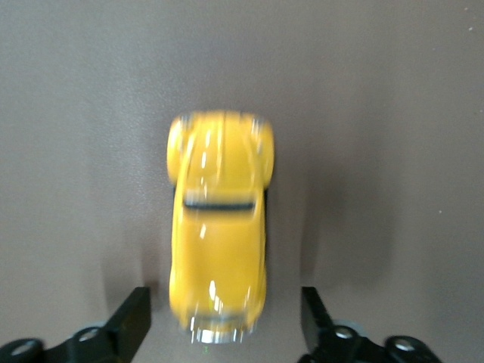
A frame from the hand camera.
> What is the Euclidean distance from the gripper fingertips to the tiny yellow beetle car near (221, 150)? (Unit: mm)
89mm
